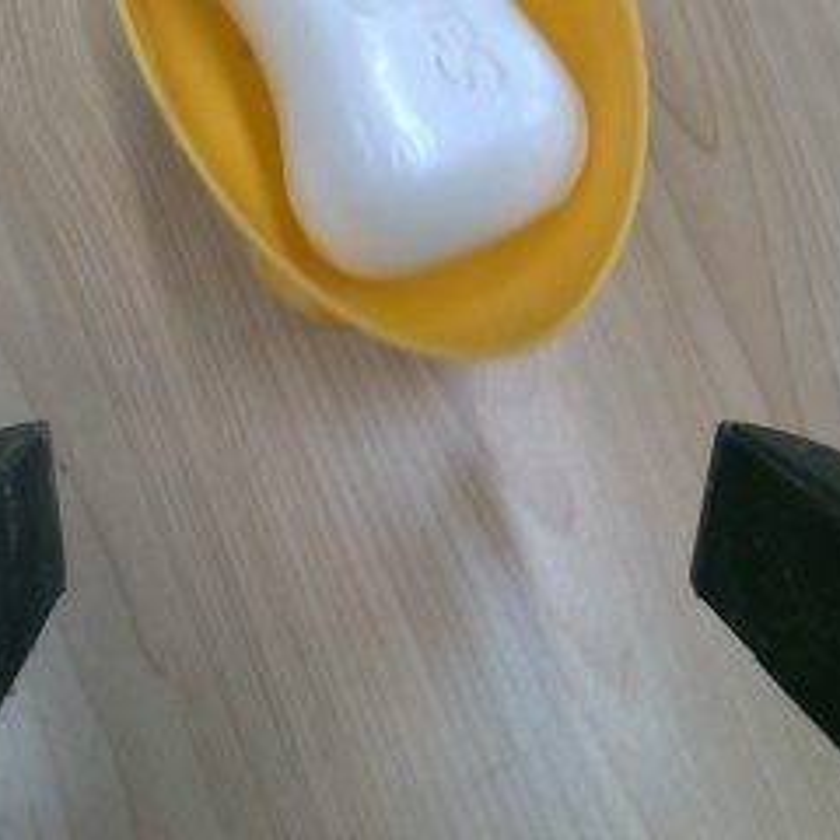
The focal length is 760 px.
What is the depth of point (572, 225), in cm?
12.1
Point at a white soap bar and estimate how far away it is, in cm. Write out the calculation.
Pixel: (425, 89)
Edges: (285, 148), (554, 58)
Apparent size = sqrt((554 - 285)**2 + (148 - 58)**2) = 284 px
Physical size ~ 4.3 cm
Depth = focal length * physical size / apparent size = 760 * 4.3 / 284 = 11.5 cm
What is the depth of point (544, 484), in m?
0.17
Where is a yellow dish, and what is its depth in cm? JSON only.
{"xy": [481, 306], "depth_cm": 12.0}
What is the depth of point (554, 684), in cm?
16.5
